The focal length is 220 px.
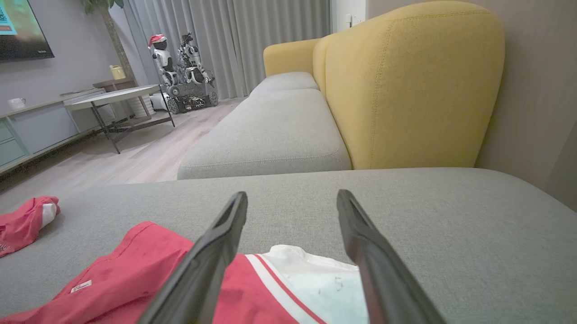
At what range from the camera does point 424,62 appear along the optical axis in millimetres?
462

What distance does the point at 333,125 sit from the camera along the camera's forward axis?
2.830ft

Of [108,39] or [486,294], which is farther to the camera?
[108,39]

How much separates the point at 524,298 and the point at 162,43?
164.73 inches

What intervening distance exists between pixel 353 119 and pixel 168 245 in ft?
1.872

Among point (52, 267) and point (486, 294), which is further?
point (52, 267)

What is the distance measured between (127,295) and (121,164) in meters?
1.843

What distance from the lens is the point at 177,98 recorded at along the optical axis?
10.237 feet

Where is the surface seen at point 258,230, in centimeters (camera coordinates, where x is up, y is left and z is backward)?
(-7.6, 4.6, -33.3)

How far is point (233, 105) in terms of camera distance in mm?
3171

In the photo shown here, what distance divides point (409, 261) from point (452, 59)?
17.63 inches

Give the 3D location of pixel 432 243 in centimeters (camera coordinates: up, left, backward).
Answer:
(-8.2, -18.6, -28.3)

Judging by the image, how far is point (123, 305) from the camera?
0.241m

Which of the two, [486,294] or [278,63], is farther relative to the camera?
[278,63]

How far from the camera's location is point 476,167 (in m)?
0.589

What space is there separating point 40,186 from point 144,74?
8.764 ft

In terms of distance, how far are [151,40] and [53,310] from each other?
399.3 cm

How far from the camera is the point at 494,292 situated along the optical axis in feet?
0.725

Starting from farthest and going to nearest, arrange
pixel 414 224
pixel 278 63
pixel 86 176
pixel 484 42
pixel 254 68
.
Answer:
1. pixel 254 68
2. pixel 278 63
3. pixel 86 176
4. pixel 484 42
5. pixel 414 224

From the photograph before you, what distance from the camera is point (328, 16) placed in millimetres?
3138

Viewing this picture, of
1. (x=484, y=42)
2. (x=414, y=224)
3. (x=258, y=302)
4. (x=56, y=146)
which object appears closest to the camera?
(x=258, y=302)

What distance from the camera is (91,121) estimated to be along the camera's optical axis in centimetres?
227.8

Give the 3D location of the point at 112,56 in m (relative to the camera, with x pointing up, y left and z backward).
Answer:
(1.689, 2.416, -2.930)
